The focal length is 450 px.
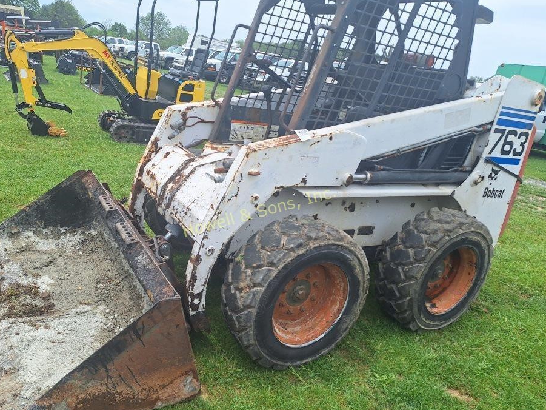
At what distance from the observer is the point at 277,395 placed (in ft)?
8.70

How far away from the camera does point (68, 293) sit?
3.07 m

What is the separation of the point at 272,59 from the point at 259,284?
2160 millimetres

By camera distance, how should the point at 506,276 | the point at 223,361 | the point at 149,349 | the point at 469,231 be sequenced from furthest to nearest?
1. the point at 506,276
2. the point at 469,231
3. the point at 223,361
4. the point at 149,349

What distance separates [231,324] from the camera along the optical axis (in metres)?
2.61

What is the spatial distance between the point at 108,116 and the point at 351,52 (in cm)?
786

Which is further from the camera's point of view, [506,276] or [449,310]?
[506,276]

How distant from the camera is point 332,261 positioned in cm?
278

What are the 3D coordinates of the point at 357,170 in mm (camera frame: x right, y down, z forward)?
(584, -237, 3119)

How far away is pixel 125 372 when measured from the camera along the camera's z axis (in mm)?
2212

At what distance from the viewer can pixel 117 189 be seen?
19.7 feet

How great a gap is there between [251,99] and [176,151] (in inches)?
35.5

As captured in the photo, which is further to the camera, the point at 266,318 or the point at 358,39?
the point at 358,39

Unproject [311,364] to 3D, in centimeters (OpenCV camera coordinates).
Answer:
(25, 105, 293)

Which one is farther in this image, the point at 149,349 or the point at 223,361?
the point at 223,361

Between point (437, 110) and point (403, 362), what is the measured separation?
70.6 inches

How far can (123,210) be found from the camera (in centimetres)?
364

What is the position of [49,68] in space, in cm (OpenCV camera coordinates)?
(-1072, -652, 2112)

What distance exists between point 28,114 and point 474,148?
7.89 metres

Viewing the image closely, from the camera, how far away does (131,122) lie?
923 cm

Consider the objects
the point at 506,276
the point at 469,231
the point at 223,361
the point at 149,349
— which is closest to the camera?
the point at 149,349

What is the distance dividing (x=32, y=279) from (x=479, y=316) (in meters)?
3.64

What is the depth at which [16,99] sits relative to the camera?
873cm
